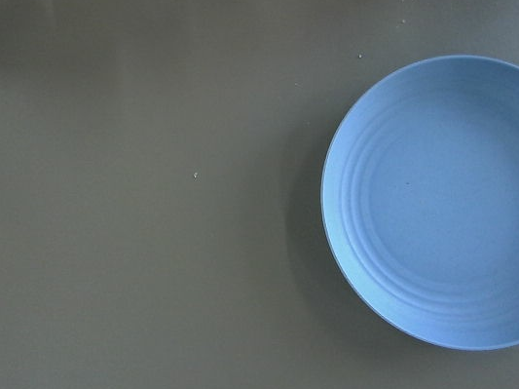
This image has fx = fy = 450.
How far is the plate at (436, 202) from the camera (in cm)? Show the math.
True span ≈ 21.5 cm
Opposite edges: (424, 60), (424, 340)
Span in the image = 340 - 60 = 280 px
Depth = focal length · true span / span in the image = 450 · 21.5 / 280 = 34.6 cm
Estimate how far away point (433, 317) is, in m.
0.349
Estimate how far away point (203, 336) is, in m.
0.362
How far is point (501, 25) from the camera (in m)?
0.387
